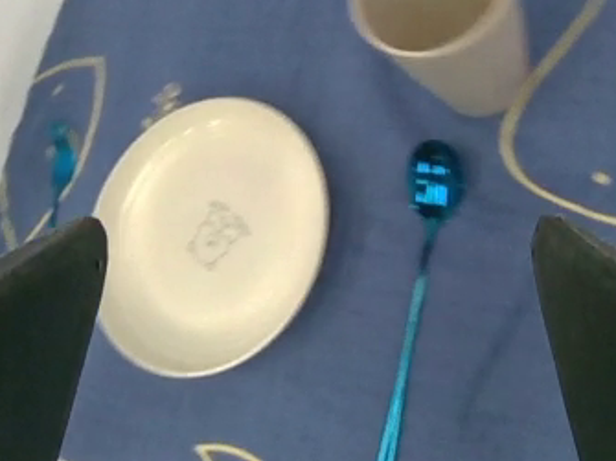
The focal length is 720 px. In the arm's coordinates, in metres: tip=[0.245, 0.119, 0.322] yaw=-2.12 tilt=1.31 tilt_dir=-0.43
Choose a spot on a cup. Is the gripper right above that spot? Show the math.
Cup: pixel (434, 0)
Spot straight below the gripper: (538, 363)
Error right in the picture ≈ -0.030 m
Error up in the picture ≈ 0.209 m
Picture right, in the arm's axes = (cos(yaw), sin(yaw)) = (cos(-2.12), sin(-2.12)) = (-0.522, -0.853)
Picture up, in the arm's axes = (-sin(yaw), cos(yaw)) = (0.853, -0.522)
Move = error right × picture right + error up × picture up = -0.030 × (-0.522, -0.853) + 0.209 × (0.853, -0.522) = (0.194, -0.084) m
Target = tip + move = (0.245, 0.119) + (0.194, -0.084) = (0.439, 0.035) m
Length of the move = √(0.194² + (-0.084)²) = 0.211 m
Lined up (within 0.02 m)? 0.211 ≥ 0.02, so no
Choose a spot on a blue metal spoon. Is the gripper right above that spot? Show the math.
Blue metal spoon: pixel (434, 166)
Spot straight below the gripper: (538, 363)
Error right in the picture ≈ -0.048 m
Error up in the picture ≈ 0.119 m
Picture right, in the arm's axes = (cos(yaw), sin(yaw)) = (cos(-2.12), sin(-2.12)) = (-0.522, -0.853)
Picture up, in the arm's axes = (-sin(yaw), cos(yaw)) = (0.853, -0.522)
Move = error right × picture right + error up × picture up = -0.048 × (-0.522, -0.853) + 0.119 × (0.853, -0.522) = (0.127, -0.021) m
Target = tip + move = (0.245, 0.119) + (0.127, -0.021) = (0.372, 0.098) m
Length of the move = √(0.127² + (-0.021)²) = 0.129 m
Lined up (within 0.02 m)? 0.129 ≥ 0.02, so no
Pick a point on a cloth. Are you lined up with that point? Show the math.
Cloth: pixel (258, 447)
Spot straight below the gripper: (538, 363)
Error right in the picture ≈ -0.182 m
Error up in the picture ≈ -0.046 m
Picture right, in the arm's axes = (cos(yaw), sin(yaw)) = (cos(-2.12), sin(-2.12)) = (-0.522, -0.853)
Picture up, in the arm's axes = (-sin(yaw), cos(yaw)) = (0.853, -0.522)
Move = error right × picture right + error up × picture up = -0.182 × (-0.522, -0.853) + (-0.046) × (0.853, -0.522) = (0.056, 0.179) m
Target = tip + move = (0.245, 0.119) + (0.056, 0.179) = (0.301, 0.298) m
Length of the move = √(0.056² + 0.179²) = 0.188 m
Lined up (within 0.02 m)? 0.188 ≥ 0.02, so no
